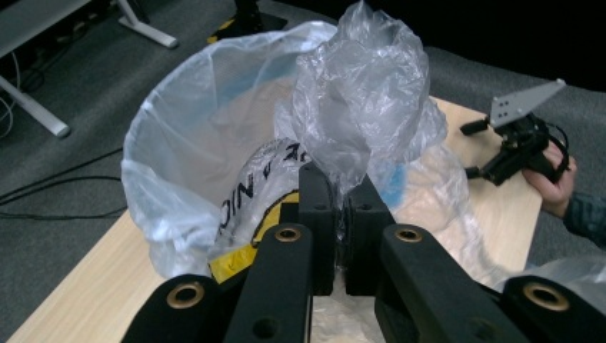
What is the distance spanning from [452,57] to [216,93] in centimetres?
149.7

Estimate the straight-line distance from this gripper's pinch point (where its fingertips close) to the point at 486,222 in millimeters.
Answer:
466

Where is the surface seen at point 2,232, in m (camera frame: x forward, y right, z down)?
(1.290, -1.259, 0.253)

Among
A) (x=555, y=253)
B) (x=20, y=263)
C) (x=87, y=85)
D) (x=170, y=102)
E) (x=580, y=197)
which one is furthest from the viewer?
(x=87, y=85)

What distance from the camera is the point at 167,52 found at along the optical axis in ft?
5.92

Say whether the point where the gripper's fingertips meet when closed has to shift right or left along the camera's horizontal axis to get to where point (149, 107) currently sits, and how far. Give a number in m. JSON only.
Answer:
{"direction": "left", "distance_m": 0.156}

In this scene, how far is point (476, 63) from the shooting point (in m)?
1.46

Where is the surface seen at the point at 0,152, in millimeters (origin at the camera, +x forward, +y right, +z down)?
(1520, -1491, -97)

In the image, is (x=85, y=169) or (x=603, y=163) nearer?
(x=603, y=163)

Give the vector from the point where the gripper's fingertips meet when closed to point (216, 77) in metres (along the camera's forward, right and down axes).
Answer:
(0.216, -0.102, -0.107)

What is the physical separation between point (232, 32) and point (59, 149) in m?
1.09

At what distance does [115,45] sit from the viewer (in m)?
1.89

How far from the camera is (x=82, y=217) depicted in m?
1.29

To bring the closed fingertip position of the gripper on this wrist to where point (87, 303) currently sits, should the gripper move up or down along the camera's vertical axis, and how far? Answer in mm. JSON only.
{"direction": "down", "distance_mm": 199}

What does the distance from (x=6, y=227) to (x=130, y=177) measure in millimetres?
1543

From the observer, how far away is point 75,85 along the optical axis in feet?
5.67

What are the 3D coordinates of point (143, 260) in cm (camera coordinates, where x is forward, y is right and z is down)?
(50.7, -26.2, 14.6)

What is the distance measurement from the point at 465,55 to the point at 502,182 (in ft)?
3.90

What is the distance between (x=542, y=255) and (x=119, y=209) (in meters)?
1.59

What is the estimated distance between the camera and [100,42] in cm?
192.3

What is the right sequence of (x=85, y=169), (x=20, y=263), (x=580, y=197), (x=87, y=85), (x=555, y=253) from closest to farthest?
(x=580, y=197) → (x=555, y=253) → (x=20, y=263) → (x=85, y=169) → (x=87, y=85)

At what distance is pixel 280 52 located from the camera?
12.72 inches

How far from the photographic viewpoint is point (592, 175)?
1136 millimetres

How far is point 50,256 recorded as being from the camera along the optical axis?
3.975 ft

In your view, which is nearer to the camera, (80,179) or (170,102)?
(170,102)

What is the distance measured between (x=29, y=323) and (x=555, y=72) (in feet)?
5.80

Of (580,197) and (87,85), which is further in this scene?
(87,85)
